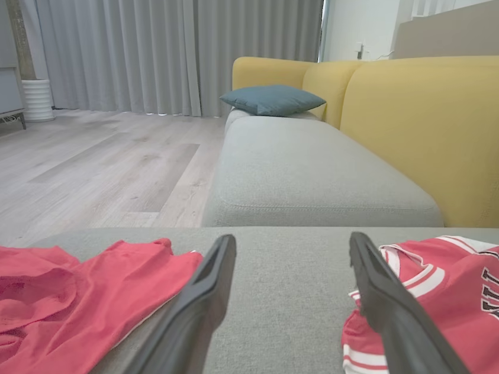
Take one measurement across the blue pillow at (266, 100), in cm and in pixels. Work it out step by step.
Real size ≈ 63.3 cm
Edges: (222, 100), (324, 100)
Apparent size = 324 − 222 = 102 px
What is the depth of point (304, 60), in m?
3.380
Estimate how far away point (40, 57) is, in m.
2.921
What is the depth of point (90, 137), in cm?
223.3
